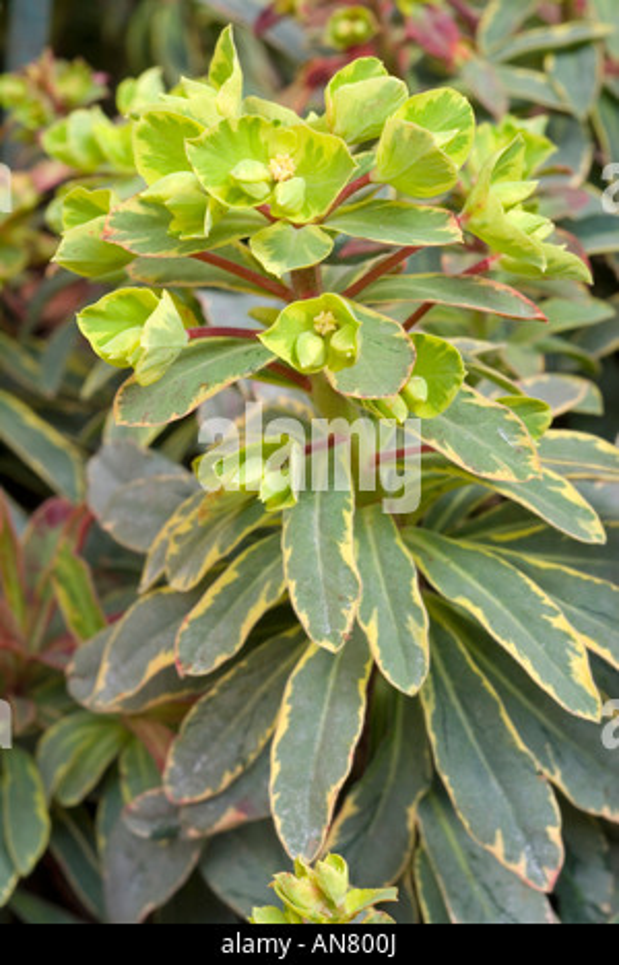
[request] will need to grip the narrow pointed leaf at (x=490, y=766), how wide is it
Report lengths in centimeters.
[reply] 1.7 cm.
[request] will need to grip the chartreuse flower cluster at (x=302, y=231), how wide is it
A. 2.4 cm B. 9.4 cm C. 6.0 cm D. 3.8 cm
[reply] B
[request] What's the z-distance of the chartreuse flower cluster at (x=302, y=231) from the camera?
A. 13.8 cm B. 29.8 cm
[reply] B
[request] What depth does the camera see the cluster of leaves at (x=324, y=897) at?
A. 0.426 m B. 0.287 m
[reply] B
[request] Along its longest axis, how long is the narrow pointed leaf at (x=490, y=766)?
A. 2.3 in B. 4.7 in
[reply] A
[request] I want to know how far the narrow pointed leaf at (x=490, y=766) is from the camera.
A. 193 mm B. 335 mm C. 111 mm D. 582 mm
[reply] B
